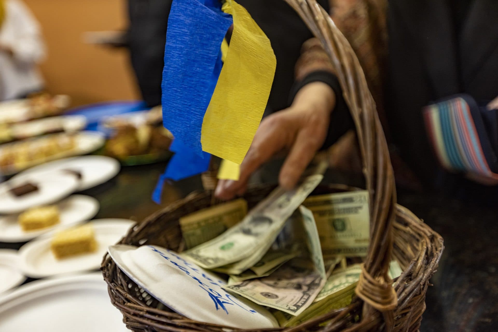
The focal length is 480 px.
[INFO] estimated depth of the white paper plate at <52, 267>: 59.3 centimeters.
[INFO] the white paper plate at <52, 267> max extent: 15.4 centimeters.
